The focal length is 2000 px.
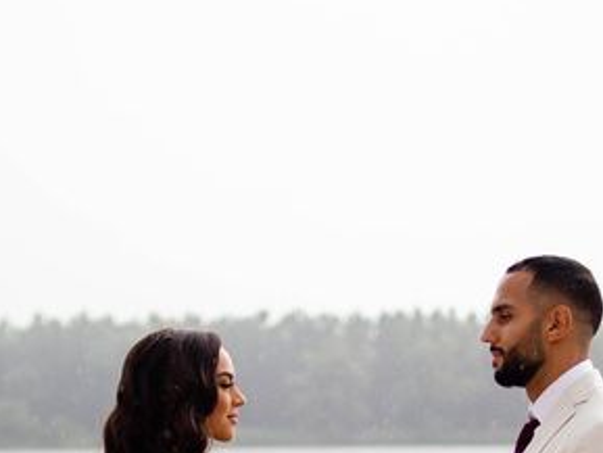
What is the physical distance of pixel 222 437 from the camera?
158 inches

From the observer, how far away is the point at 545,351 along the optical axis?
163 inches

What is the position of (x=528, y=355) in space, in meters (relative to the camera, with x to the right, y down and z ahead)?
(0.46, 0.26, 4.15)

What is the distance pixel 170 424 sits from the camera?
3977 mm

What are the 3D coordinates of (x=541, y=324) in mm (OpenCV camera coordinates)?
(489, 200, 4138)

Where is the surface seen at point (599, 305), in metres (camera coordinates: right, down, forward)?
(0.62, 0.16, 4.23)

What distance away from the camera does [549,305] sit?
163 inches

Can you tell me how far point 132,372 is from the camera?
3.96 metres

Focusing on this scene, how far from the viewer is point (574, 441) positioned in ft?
13.1

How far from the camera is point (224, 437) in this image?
4.00 m

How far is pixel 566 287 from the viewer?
413cm

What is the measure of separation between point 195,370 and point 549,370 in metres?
0.74

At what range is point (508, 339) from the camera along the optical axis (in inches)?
163
